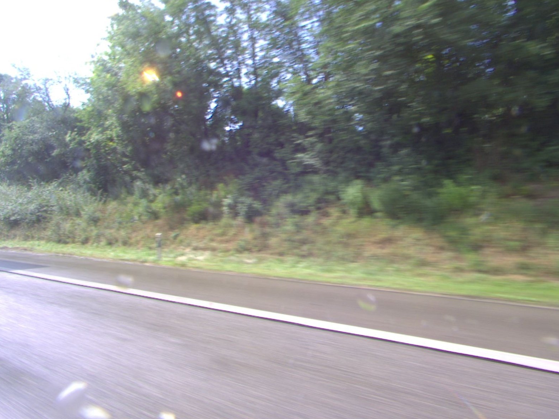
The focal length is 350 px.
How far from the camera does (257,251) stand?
1340 cm

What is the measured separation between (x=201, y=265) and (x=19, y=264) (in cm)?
626

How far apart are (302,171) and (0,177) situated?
41573mm

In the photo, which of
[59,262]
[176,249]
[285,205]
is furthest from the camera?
[176,249]

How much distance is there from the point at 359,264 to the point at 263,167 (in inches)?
363

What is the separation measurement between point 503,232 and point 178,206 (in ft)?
50.5

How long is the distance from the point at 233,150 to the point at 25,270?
11.9m

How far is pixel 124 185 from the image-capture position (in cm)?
2505

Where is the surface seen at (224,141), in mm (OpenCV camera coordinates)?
(-3886, -4706, 25196)

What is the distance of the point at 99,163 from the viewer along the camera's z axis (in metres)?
25.8

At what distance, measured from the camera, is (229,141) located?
2058cm

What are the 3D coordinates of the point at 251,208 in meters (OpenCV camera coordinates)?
(-1.24, -0.02, 15.41)

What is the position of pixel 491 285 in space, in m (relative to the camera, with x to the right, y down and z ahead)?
(5.11, 1.77, 8.17)

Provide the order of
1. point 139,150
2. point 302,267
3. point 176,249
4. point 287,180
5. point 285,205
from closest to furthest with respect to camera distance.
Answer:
point 302,267
point 285,205
point 176,249
point 287,180
point 139,150

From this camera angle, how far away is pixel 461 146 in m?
13.3

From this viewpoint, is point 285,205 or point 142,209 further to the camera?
point 142,209

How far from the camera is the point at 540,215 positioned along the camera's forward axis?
9291mm

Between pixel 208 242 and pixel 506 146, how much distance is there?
39.9 feet

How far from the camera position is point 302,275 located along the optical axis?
8.99m

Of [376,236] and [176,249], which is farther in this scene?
[176,249]

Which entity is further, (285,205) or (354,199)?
(285,205)

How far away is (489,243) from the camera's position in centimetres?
950

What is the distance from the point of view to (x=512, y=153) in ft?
40.0
